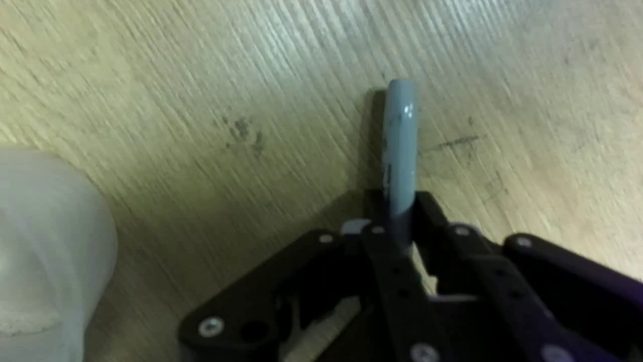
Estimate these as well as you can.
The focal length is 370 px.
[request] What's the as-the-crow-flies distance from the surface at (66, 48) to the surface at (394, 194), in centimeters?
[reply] Somewhere around 15.2 centimeters.
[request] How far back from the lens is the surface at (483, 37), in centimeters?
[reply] About 18.6 centimeters.
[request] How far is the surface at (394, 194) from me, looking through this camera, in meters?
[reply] Depth: 0.158 meters.
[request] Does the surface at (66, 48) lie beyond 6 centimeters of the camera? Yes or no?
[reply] yes
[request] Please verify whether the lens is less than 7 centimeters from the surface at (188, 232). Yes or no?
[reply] no
